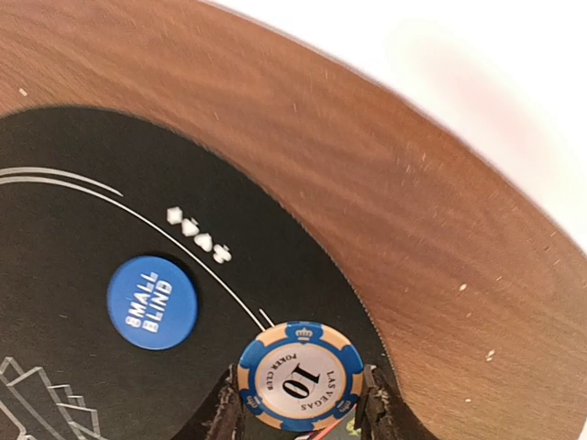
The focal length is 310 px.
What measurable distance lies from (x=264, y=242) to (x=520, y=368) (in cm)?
22.0

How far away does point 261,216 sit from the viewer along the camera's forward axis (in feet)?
0.544

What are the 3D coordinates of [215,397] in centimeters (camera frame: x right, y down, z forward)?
(-2.2, 4.7, 7.1)

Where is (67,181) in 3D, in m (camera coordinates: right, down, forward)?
(-0.136, -0.021, 0.148)

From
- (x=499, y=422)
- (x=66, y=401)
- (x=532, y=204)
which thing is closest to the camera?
(x=66, y=401)

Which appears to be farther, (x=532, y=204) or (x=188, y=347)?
(x=532, y=204)

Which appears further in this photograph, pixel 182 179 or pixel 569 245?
pixel 569 245

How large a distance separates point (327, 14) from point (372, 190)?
12.0cm

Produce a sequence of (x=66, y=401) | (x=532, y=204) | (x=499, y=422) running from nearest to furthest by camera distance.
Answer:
(x=66, y=401) → (x=499, y=422) → (x=532, y=204)

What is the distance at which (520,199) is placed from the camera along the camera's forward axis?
209 mm

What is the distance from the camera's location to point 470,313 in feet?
0.593

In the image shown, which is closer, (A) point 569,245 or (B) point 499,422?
(B) point 499,422

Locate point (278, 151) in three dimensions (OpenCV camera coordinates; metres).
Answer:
(-0.011, -0.038, 0.177)

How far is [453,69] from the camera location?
6.89 inches

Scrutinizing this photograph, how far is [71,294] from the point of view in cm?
13.7

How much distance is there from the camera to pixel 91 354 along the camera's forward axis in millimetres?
133

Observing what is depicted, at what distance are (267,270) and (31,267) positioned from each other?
14.3 centimetres

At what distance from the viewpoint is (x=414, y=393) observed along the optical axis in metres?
0.163

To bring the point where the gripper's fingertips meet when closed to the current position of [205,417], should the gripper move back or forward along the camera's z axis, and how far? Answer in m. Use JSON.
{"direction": "back", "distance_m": 0.029}

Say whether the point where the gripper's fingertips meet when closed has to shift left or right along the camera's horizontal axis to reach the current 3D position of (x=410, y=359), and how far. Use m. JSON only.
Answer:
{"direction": "right", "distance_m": 0.066}

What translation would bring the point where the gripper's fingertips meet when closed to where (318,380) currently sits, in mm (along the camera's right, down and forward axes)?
(4, -6, -8)

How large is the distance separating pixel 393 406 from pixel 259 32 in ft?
0.739

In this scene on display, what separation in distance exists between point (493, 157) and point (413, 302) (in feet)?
0.439

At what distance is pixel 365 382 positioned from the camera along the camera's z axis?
79 millimetres

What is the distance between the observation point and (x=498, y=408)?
17.1 centimetres

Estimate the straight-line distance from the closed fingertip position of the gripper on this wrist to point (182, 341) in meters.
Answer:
0.082

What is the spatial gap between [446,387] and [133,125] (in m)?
0.257
